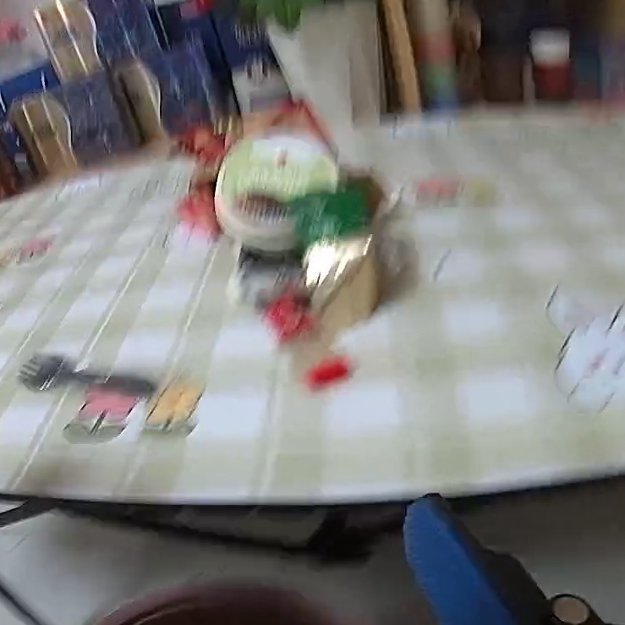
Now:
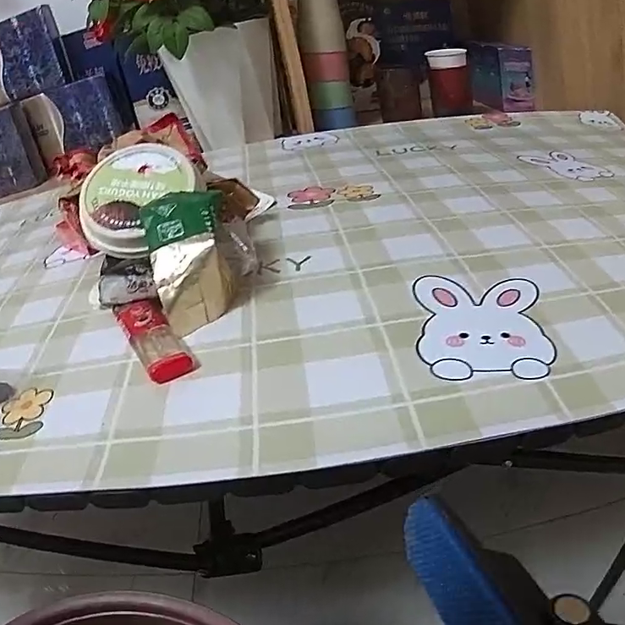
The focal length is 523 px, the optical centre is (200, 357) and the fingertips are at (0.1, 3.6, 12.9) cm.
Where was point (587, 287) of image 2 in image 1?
out of view
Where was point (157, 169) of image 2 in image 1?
[297, 164]
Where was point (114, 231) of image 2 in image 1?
[256, 226]
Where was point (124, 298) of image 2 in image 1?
[271, 296]
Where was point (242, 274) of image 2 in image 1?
[388, 278]
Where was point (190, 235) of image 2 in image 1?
[344, 240]
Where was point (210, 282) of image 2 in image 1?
[361, 286]
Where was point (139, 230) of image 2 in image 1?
[283, 227]
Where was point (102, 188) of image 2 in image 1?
[241, 179]
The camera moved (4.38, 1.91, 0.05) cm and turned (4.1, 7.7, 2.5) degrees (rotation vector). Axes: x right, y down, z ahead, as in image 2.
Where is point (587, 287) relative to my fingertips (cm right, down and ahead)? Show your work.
Same point in image 1: out of view, so can't triangulate
Estimated depth ≈ 23.4 cm
Right of the camera ≈ 21.9 cm
Down from the camera ≈ -4.0 cm
From the fingertips = (right, down, depth) - fingertips = (21.9, -4.0, 23.4) - (0.1, 3.6, 12.9) = (21.8, -7.6, 10.5) cm
If I closed now, would that point be between the fingertips? no
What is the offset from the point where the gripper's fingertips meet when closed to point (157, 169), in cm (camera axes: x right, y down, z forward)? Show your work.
Same point in image 1: (297, 164)
Lens distortion: too large to triangulate
Estimated depth ≈ 33.7 cm
Right of the camera ≈ -2.9 cm
Down from the camera ≈ -12.7 cm
From the fingertips = (right, down, depth) - fingertips = (-2.9, -12.7, 33.7) - (0.1, 3.6, 12.9) = (-3.0, -16.3, 20.8) cm
If I closed now, would that point be between the fingertips? no
